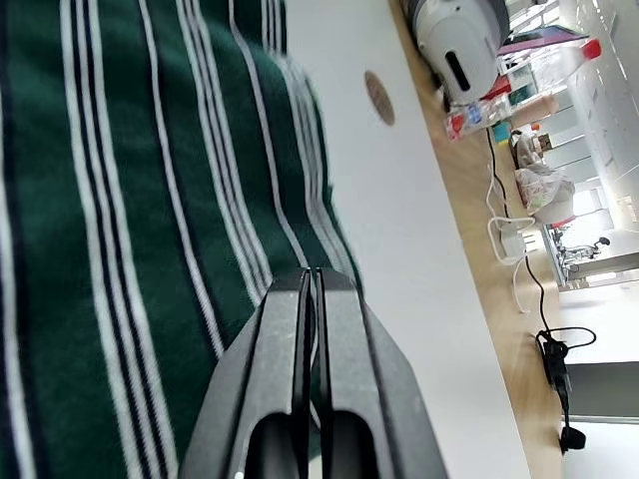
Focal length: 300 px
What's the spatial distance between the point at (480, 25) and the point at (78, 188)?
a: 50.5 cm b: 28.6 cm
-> a
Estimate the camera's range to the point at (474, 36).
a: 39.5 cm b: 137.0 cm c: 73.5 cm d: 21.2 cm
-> a
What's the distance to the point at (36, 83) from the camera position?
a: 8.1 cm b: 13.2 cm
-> a
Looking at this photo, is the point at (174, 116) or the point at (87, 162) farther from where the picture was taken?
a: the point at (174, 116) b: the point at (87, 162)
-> a
